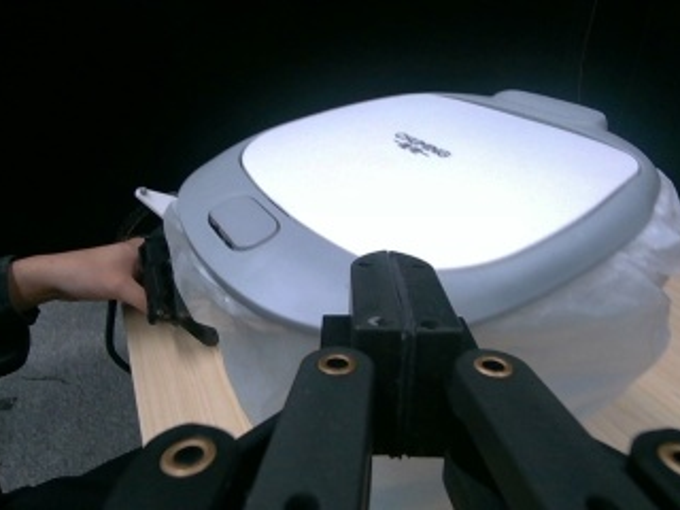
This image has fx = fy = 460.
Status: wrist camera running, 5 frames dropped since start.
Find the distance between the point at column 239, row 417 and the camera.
39.9 cm

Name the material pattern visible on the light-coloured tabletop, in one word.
Woodgrain

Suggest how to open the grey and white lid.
Press the button near its edge

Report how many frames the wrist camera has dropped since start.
5 frames

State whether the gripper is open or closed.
The gripper is closed.

